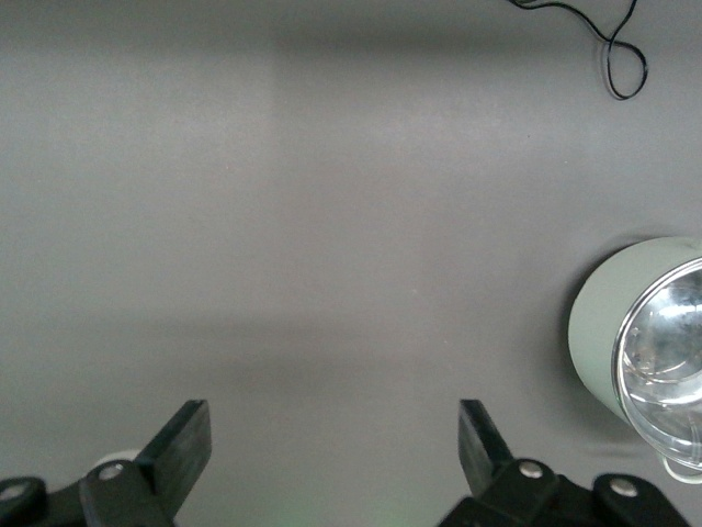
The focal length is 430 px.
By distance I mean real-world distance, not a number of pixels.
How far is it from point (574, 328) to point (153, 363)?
60.3 centimetres

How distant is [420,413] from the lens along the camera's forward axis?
62.4cm

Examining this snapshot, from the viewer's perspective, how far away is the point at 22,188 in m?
0.600

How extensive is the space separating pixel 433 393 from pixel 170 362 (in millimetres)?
393

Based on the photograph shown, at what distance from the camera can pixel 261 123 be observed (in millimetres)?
570

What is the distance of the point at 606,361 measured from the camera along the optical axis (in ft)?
1.587

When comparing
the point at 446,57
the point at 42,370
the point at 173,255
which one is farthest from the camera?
the point at 42,370

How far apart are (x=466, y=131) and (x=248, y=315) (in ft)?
1.297

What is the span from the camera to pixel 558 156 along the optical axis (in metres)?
0.558

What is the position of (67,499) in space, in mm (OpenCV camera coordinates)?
(-70, 57, 103)

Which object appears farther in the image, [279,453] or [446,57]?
[279,453]

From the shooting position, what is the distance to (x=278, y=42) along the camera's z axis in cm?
55.3

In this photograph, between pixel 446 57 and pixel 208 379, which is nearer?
pixel 446 57

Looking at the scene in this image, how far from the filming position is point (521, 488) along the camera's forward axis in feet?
0.321

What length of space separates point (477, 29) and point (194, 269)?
1.636ft

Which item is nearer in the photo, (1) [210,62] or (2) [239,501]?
(1) [210,62]

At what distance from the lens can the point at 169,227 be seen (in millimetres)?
599

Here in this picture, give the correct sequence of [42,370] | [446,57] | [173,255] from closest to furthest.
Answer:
[446,57] → [173,255] → [42,370]

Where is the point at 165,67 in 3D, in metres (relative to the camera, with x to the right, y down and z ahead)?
(-0.254, -0.265, 0.565)

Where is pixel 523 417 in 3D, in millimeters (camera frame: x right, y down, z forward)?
(248, 223, 617)

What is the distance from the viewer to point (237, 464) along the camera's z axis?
0.653m

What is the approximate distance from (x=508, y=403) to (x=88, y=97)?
731mm

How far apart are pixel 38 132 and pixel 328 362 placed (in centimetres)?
52.0
